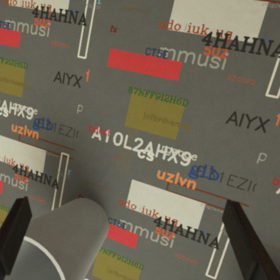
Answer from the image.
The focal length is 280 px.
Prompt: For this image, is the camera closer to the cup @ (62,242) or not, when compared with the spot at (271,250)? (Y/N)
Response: Y

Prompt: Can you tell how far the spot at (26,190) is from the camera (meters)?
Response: 0.303

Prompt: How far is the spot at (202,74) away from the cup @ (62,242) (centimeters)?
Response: 17.1

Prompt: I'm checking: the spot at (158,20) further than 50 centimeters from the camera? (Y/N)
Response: N

